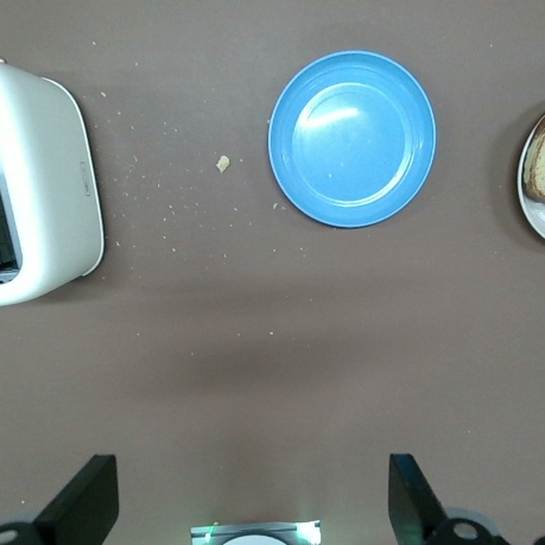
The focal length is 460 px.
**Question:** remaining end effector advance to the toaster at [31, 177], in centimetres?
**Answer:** 25.6

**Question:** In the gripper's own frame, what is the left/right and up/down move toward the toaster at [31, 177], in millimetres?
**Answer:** 215 left, then 141 up

